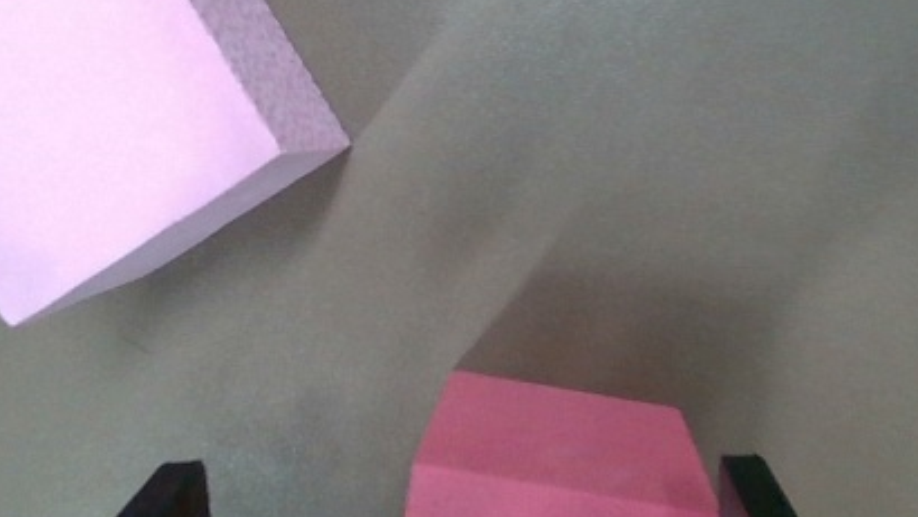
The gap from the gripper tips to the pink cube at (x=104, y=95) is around 9.7 cm.
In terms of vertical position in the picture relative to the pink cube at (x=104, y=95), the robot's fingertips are further down.
